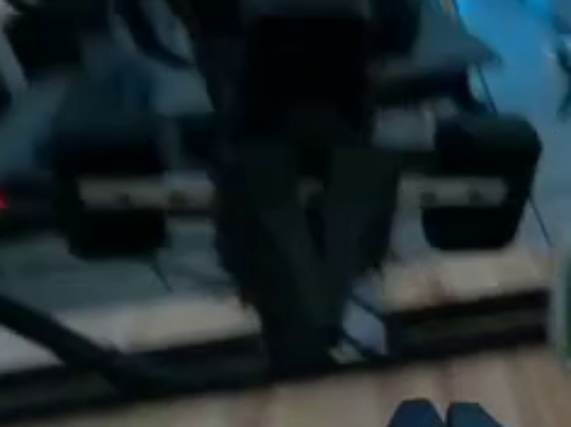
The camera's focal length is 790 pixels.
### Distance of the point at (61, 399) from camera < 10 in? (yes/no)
no

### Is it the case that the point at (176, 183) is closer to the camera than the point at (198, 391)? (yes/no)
yes

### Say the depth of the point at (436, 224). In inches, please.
around 13 in

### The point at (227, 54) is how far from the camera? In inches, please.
around 13 in

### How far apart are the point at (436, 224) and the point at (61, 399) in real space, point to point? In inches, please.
around 20 in

